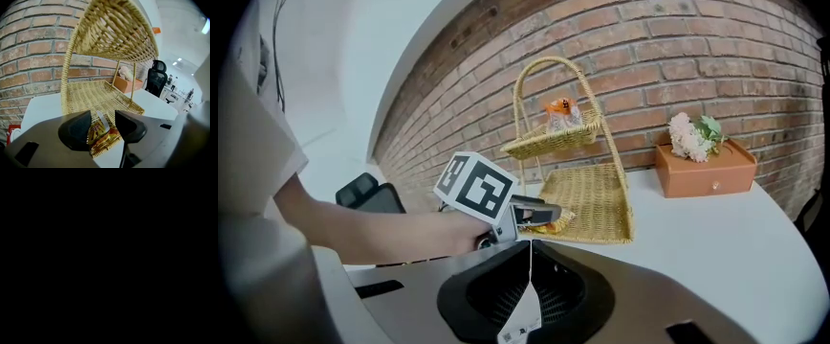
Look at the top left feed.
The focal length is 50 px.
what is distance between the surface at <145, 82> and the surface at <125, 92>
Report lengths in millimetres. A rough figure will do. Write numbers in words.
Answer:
one thousand six hundred twenty-one millimetres
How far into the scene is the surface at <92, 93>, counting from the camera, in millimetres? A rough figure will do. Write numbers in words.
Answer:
two hundred forty-eight millimetres
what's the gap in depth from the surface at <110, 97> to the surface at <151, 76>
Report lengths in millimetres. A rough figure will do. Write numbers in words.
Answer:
five hundred thirty-one millimetres
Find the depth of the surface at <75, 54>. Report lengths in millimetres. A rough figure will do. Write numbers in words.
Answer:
two hundred six millimetres
